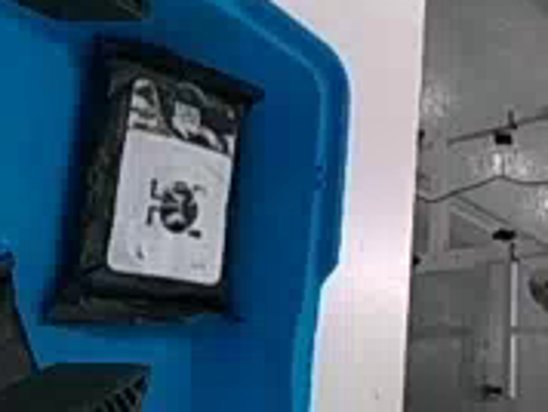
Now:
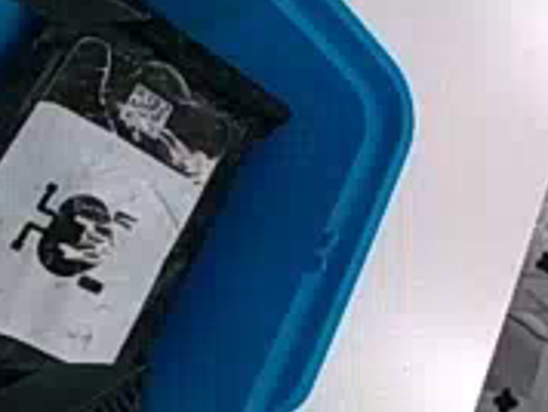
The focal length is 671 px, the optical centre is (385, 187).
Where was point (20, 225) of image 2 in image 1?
[146, 209]
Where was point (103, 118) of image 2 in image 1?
[165, 131]
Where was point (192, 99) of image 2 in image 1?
[208, 102]
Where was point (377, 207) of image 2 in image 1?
[343, 141]
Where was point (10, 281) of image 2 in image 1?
[153, 244]
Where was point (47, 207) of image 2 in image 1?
[156, 194]
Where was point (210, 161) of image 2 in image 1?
[231, 138]
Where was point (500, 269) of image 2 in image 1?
[403, 156]
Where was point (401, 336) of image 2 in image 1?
[354, 220]
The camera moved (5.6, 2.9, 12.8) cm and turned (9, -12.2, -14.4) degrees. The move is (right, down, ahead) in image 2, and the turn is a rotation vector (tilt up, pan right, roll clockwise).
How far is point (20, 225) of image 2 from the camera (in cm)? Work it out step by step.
Same point in image 1: (146, 209)
Lens distortion: small
Without the rotation = (146, 209) rotated by (-9, 12.2, 14.4) degrees = (284, 271)
Disparity in x = 284 - 20 = 264 px
Pixels from centre = 284 - 385 = -101 px
Depth = (focal length * move right - pixels from centre * move ahead) / disparity = (671 * 5.6 - (-101) * 12.8) / 264 = (3757.6 - (-1292.8)) / 264 = 5050.4 / 264 = 19.1 cm
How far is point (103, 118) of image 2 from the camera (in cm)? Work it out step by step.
Same point in image 1: (165, 131)
Lens distortion: small
Without the rotation = (165, 131) rotated by (-9, 12.2, 14.4) degrees = (321, 203)
Disparity in x = 321 - 103 = 218 px
Pixels from centre = 321 - 385 = -64 px
Depth = (focal length * move right - pixels from centre * move ahead) / disparity = (671 * 5.6 - (-64) * 12.8) / 218 = (3757.6 - (-819.2)) / 218 = 4576.8 / 218 = 21.0 cm
